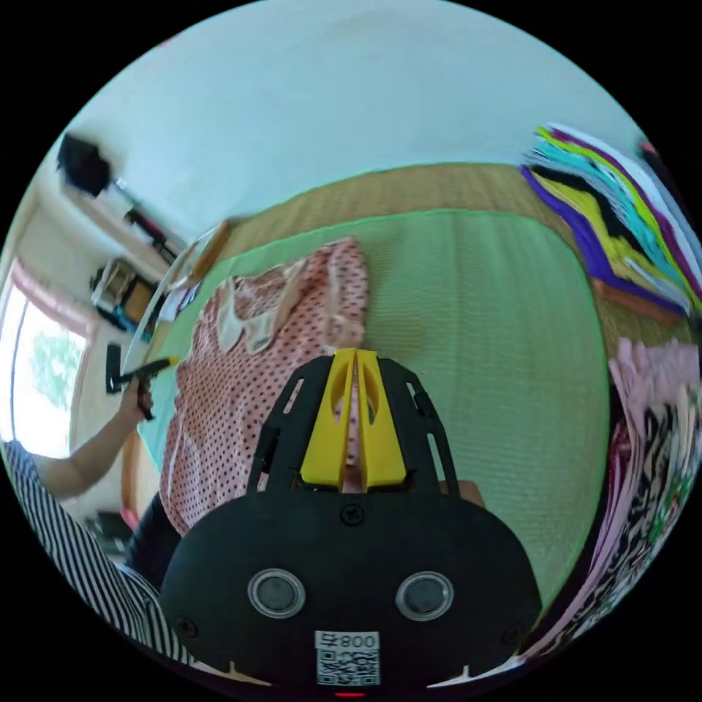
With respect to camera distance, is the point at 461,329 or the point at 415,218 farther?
the point at 415,218

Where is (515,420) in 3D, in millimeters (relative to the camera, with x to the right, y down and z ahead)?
(247, 96, 250)

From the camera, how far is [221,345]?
1.977 ft

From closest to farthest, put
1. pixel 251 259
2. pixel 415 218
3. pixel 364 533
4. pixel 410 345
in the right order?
pixel 364 533 → pixel 410 345 → pixel 415 218 → pixel 251 259

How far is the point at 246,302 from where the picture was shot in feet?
2.060

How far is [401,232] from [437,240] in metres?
0.102

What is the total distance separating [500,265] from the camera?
0.332 meters

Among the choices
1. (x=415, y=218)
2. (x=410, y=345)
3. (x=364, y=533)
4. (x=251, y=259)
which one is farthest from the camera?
(x=251, y=259)

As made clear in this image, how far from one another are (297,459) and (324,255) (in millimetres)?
534

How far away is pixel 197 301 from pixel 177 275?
59.3 centimetres

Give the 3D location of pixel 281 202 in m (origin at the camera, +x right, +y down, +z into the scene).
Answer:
(-0.396, -0.838, 0.895)

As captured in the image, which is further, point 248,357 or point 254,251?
point 254,251

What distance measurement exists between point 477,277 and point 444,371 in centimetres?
20.3

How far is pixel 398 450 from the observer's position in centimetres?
6.8

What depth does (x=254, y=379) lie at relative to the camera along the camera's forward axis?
1.573 feet

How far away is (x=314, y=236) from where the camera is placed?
1.988 ft

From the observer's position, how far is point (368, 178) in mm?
641

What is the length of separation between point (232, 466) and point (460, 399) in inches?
20.00

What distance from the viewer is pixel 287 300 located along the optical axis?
50.7 centimetres

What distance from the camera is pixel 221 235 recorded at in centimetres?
99.4

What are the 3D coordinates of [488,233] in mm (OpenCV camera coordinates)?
(308, -283, 363)

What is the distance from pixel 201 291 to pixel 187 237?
94.7 centimetres

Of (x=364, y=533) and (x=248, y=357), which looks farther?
(x=248, y=357)
